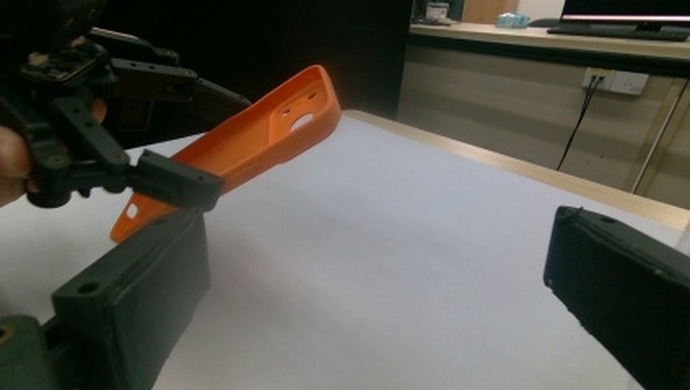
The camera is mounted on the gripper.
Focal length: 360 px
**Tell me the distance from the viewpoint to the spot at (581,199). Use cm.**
38.2 centimetres

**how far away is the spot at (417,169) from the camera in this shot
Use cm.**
44.1 centimetres

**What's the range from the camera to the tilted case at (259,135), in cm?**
22.1 centimetres

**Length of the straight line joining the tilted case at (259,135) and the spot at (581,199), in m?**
0.353 metres

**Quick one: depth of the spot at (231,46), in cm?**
98.9 centimetres

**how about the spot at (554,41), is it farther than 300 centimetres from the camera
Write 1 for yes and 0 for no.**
0

